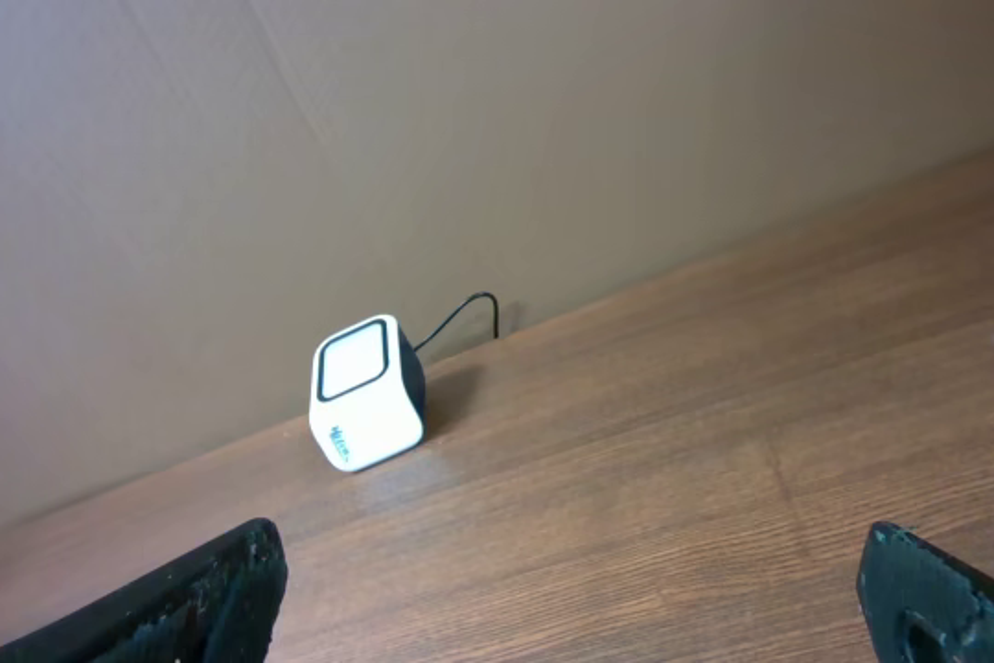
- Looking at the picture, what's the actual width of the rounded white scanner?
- around 103 millimeters
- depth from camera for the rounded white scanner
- around 501 millimeters
